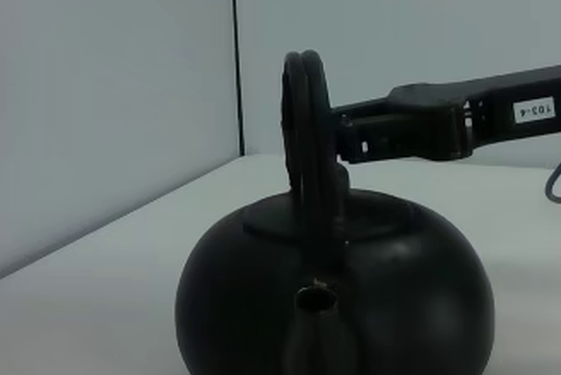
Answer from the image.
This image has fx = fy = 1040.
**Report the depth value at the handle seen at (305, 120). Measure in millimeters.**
410 mm

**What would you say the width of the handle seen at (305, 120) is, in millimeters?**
19 mm

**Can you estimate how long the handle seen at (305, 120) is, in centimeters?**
7.5 cm

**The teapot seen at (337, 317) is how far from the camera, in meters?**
0.398 m

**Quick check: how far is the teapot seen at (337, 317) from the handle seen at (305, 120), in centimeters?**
7.7 cm

